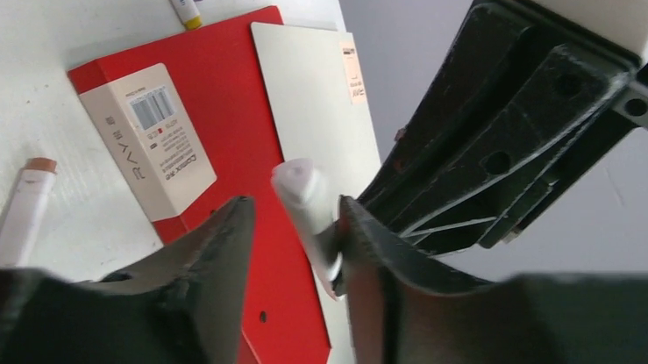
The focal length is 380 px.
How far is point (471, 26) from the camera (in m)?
0.14
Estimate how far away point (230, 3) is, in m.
0.32
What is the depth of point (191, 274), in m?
0.07
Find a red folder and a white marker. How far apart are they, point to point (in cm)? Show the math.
Red folder: at (209, 54), depth ~ 26.4 cm
White marker: at (28, 205), depth ~ 16.0 cm
Gap in the image plane ~ 10.6 cm
Depth gap = 26.4 - 16.0 = 10.4 cm
Total distance = sqrt(gap in the image plane**2 + depth gap**2) = sqrt(10.6**2 + 10.4**2) = 14.8 cm
